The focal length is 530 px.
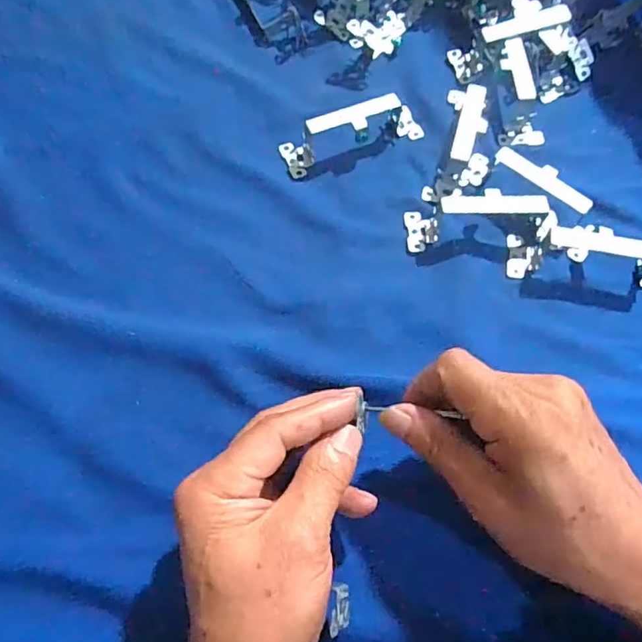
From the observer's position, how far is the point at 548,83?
1.399 feet

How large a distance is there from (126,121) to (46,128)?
0.060 meters

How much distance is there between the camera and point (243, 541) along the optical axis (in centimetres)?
21.5

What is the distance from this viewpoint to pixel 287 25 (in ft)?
1.463

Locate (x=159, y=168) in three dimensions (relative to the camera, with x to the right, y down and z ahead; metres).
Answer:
(-0.118, -0.112, 0.390)

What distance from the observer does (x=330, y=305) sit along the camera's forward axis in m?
0.340

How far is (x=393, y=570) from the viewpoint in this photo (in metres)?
0.286

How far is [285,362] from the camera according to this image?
0.324 metres

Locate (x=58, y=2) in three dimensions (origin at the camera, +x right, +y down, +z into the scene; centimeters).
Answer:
(-22.8, -27.7, 46.4)

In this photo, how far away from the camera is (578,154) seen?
15.71 inches

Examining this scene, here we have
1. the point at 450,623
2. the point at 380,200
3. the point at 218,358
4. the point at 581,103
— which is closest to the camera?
the point at 450,623

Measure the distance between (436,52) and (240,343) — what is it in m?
0.298

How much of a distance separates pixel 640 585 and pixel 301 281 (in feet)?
0.772

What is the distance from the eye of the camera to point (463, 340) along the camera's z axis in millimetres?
332

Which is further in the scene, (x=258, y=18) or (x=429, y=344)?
(x=258, y=18)

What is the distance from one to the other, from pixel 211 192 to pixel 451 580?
0.290 metres

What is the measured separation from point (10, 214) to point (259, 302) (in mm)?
191

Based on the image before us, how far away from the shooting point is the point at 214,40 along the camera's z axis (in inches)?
17.54

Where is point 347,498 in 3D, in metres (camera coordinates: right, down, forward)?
(0.013, 0.087, 0.261)

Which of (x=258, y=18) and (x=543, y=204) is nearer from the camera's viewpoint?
(x=543, y=204)

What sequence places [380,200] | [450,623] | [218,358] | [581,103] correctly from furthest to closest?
[581,103] → [380,200] → [218,358] → [450,623]

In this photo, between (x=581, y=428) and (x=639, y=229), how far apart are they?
0.215 metres
